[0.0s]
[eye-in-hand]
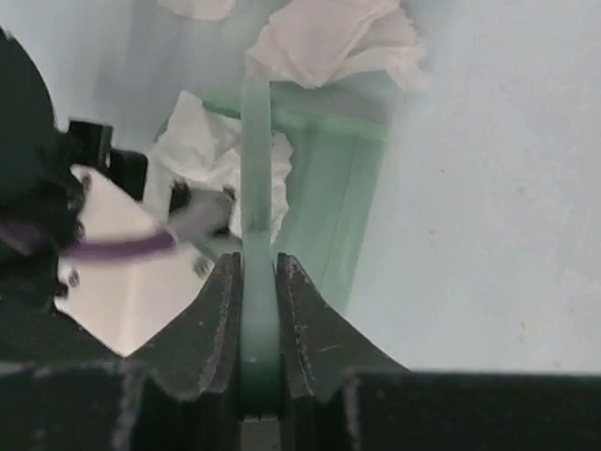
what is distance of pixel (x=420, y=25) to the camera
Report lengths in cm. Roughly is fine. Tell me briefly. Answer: I'd estimate 29 centimeters.
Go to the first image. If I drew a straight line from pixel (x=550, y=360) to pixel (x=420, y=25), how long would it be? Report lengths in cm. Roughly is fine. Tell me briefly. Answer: About 18 centimeters, straight-line.
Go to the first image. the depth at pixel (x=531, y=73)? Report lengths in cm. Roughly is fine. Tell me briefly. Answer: The camera is 28 centimeters from pixel (x=531, y=73).
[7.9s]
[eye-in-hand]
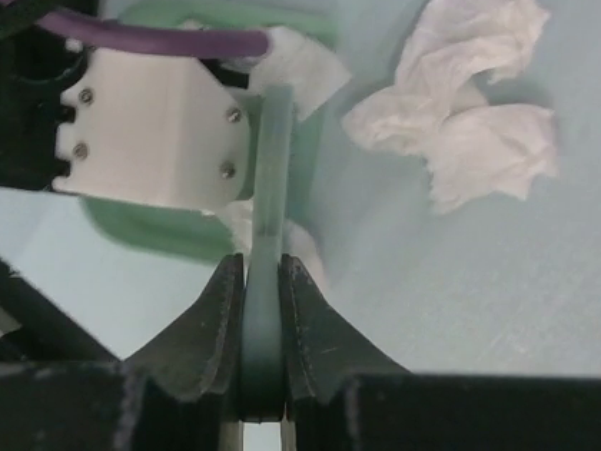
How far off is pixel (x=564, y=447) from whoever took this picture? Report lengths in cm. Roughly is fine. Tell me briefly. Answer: That's 3 centimeters.
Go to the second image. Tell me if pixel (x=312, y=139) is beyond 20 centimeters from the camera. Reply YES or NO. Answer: YES
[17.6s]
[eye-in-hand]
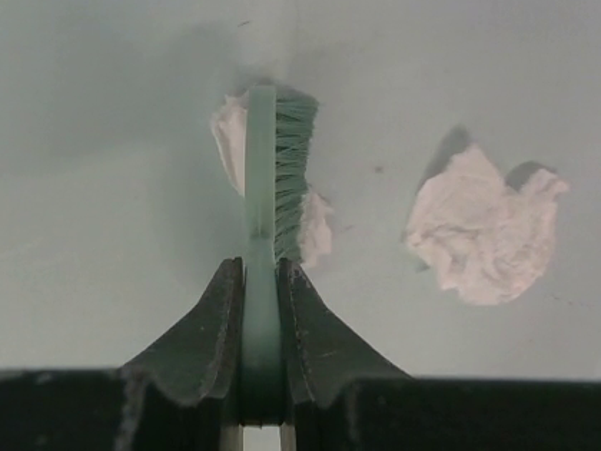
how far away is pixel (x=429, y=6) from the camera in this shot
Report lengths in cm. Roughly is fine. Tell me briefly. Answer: Pixel (x=429, y=6) sits about 30 centimeters away.
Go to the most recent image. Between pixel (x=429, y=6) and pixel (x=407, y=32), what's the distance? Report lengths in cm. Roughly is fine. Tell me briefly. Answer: That's roughly 2 centimeters.
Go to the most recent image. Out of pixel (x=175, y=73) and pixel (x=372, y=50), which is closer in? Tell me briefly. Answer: Pixel (x=175, y=73) is the nearer one.
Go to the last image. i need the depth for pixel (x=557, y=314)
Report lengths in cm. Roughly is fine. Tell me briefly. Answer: 44 centimeters, roughly.
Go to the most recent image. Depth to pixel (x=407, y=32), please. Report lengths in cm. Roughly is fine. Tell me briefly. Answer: 29 centimeters or so.
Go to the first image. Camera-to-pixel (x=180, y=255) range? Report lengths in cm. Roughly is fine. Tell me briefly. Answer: Roughly 19 centimeters.
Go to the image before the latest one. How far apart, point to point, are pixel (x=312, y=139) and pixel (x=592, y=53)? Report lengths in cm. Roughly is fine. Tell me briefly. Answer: The distance is about 15 centimeters.
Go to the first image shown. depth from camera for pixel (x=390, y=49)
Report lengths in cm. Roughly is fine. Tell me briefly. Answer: Roughly 30 centimeters from the viewpoint.
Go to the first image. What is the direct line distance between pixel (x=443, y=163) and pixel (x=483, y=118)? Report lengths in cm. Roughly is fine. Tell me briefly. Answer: I get 3 centimeters.
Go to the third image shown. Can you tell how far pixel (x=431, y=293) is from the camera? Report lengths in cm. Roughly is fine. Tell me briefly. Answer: Depth: 36 centimeters.
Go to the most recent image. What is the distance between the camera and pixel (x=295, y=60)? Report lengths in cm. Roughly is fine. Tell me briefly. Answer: I'd say 27 centimeters.
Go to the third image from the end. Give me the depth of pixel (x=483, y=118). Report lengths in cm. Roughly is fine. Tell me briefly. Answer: Maybe 29 centimeters.
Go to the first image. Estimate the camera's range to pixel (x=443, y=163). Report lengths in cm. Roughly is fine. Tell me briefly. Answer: 30 centimeters from the camera.
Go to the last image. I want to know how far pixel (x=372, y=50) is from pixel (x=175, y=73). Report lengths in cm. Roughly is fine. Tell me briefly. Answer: That's roughly 11 centimeters.
